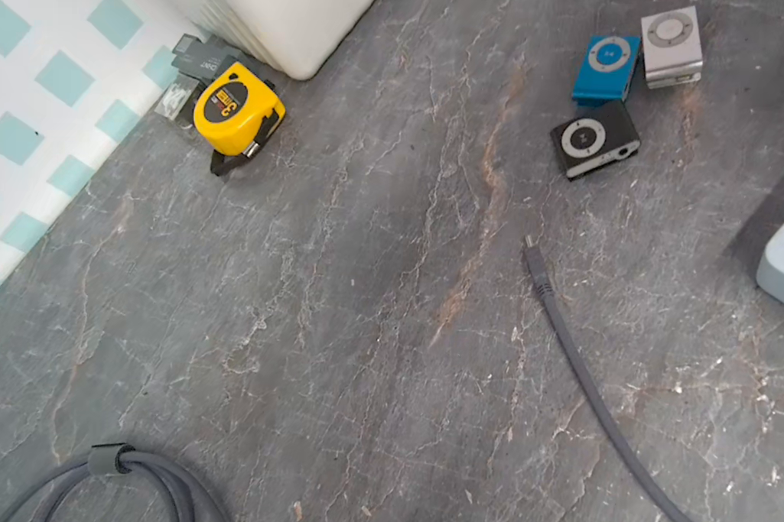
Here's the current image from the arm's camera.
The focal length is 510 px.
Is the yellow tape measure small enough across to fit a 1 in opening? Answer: Nope.
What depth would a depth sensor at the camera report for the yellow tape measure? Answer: 13.8 in.
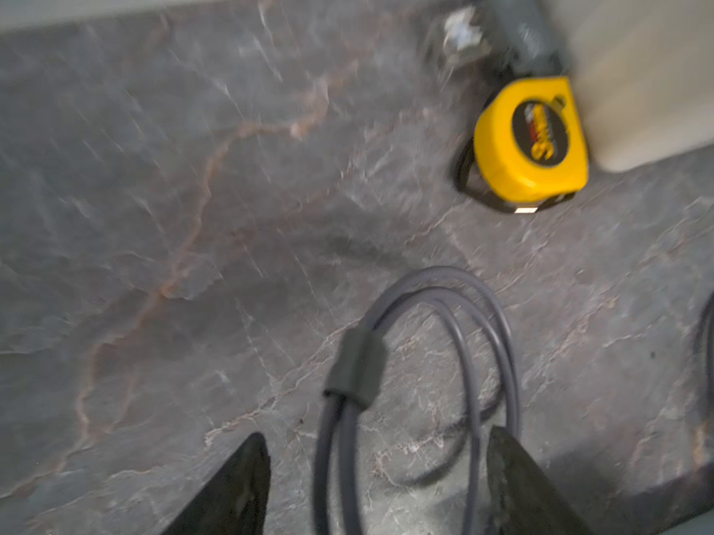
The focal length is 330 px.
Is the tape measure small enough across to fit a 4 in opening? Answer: Yep.
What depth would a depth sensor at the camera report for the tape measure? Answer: 6.4 in.
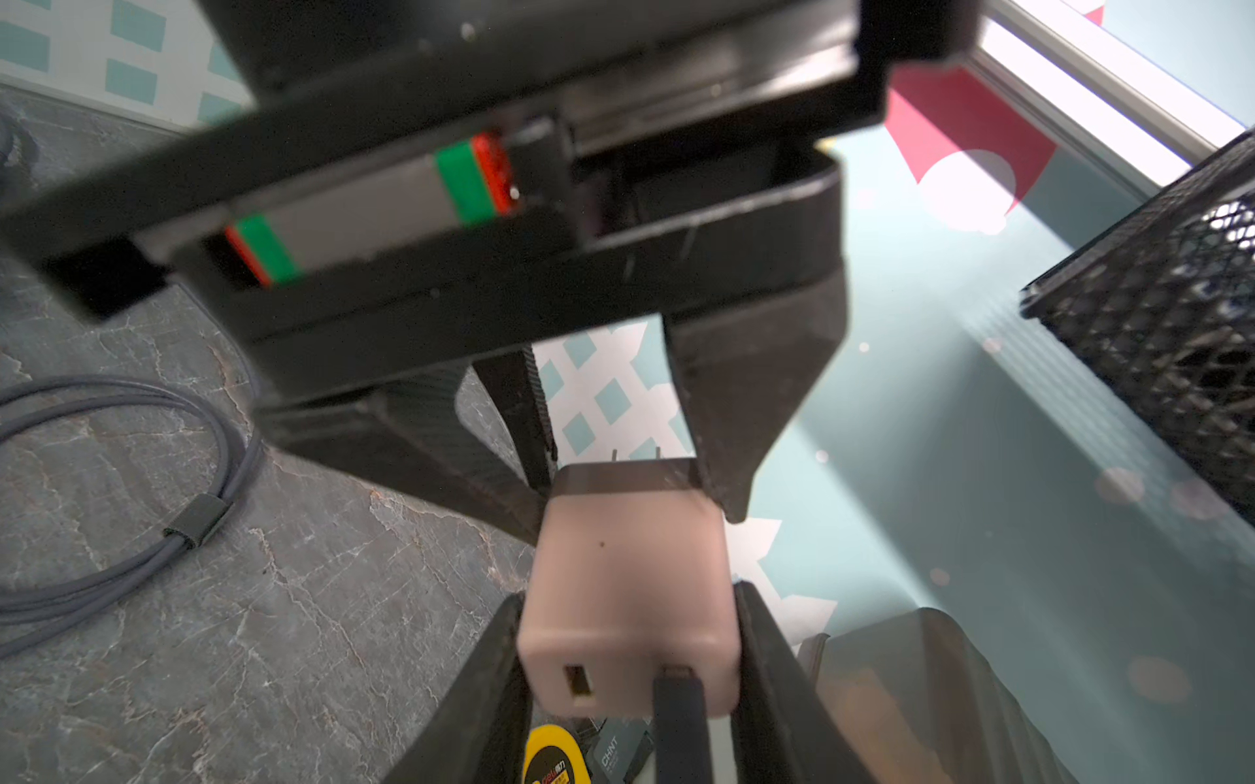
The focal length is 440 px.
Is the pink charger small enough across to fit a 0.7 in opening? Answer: Nope.
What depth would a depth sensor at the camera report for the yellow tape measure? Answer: 9.9 in.
